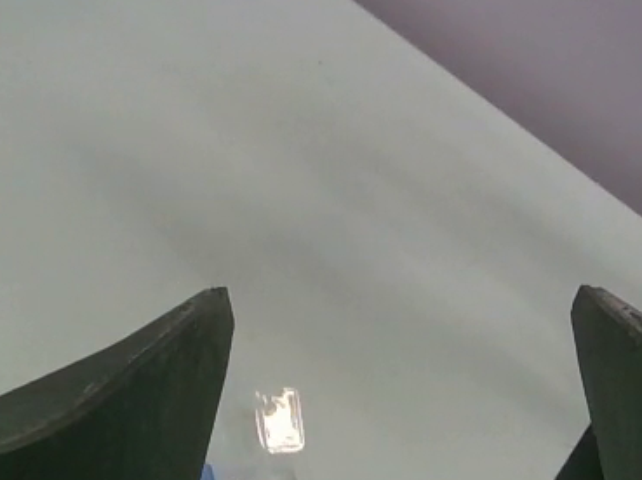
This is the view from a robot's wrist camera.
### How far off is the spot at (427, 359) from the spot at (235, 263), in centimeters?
about 16.6 cm

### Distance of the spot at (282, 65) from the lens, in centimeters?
about 75.7 cm

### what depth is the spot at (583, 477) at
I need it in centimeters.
about 49.4 cm

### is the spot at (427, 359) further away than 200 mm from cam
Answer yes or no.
yes

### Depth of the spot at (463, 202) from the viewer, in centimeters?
about 68.0 cm

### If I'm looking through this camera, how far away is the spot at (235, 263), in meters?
about 0.541 m

